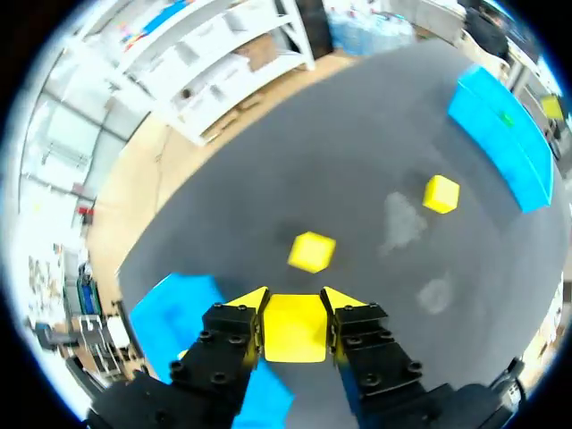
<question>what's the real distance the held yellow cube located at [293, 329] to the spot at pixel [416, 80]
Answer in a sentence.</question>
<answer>I'd say 402 mm.</answer>
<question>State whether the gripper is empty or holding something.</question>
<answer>Holding something</answer>
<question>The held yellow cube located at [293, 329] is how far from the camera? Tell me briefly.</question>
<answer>Somewhere near 88 mm.</answer>
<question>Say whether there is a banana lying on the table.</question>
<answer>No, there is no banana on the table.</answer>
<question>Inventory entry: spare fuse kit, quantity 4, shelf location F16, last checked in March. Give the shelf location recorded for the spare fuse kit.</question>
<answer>The spare fuse kit is at shelf location F16.</answer>
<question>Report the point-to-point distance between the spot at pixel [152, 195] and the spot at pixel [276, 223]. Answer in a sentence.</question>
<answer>It's about 1734 mm.</answer>
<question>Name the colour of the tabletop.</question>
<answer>Dark grey</answer>
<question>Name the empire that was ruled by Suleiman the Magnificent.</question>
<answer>Suleiman the Magnificent ruled the Ottoman Empire.</answer>
